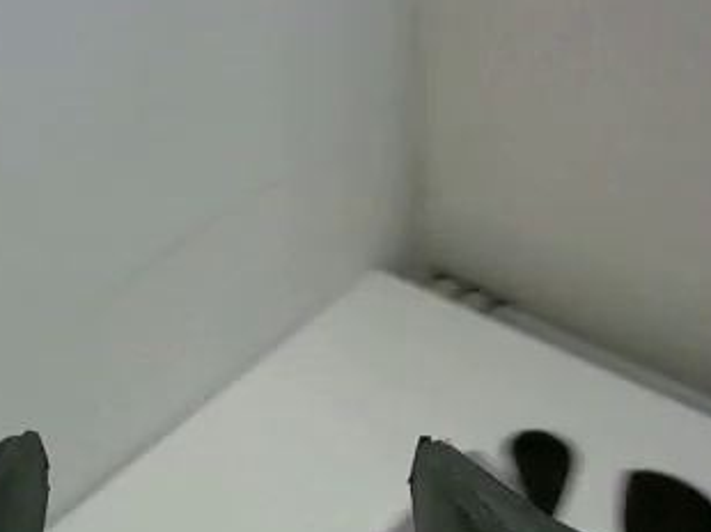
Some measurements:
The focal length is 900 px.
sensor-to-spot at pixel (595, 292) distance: 74 cm
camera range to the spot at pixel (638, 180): 67 cm
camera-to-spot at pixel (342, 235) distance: 72 cm
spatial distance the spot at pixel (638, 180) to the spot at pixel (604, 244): 6 cm
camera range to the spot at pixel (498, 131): 73 cm
